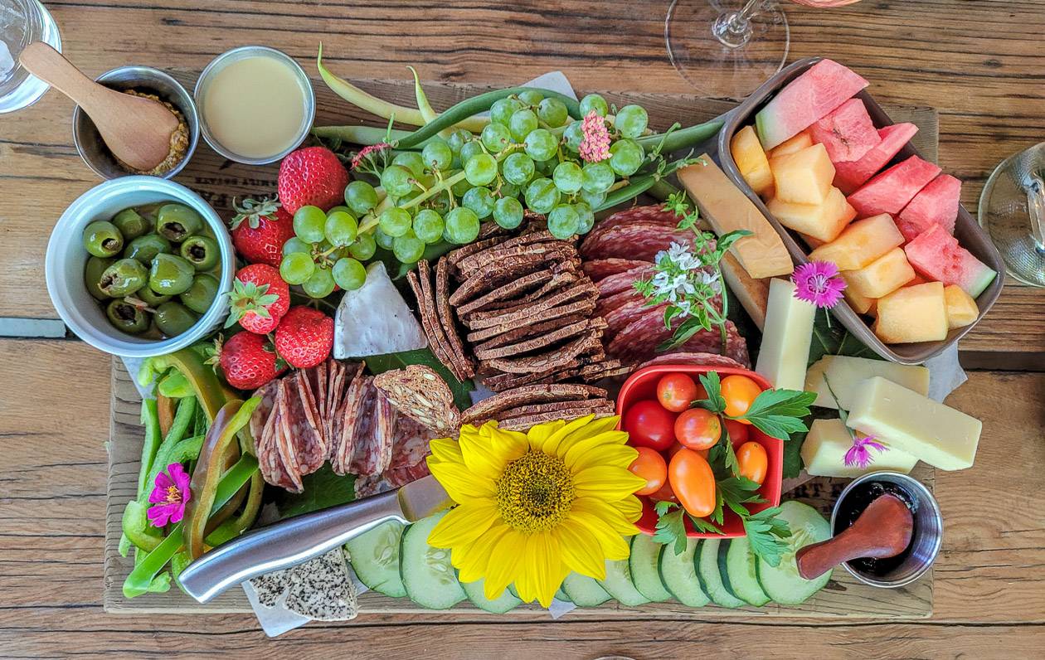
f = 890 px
- the white cheese block located at (916,424) measured width: 3.2 cm
- width (the metal bowl of green olives located at (139,266)): 9.5 cm
- the white cheese block located at (916,424) depth value: 48.8 cm
- grip width for the red square bowl located at (771,444): 9.0 cm
- the small metal bowl located at (139,84) width (real): 6.5 cm
- longest side of the white cheese block located at (916,424): 7.4 cm
